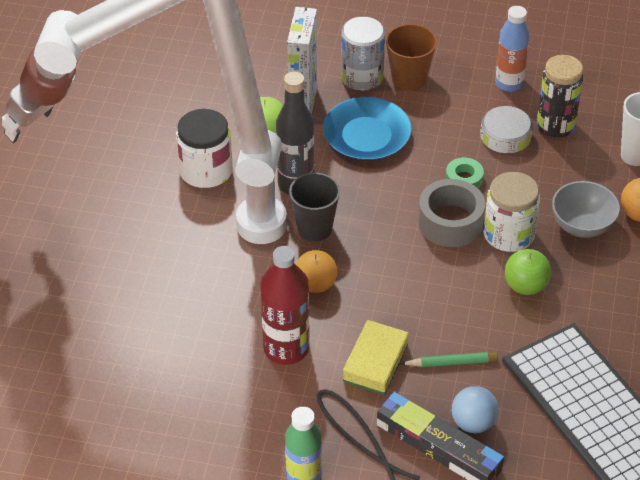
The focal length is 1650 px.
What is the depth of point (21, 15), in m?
2.972
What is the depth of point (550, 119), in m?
2.729
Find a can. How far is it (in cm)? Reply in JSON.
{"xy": [506, 129], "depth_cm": 272.6}
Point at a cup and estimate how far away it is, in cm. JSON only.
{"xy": [314, 205], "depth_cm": 262.8}
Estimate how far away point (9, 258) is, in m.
2.588
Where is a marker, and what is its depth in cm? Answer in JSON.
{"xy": [453, 359], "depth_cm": 243.7}
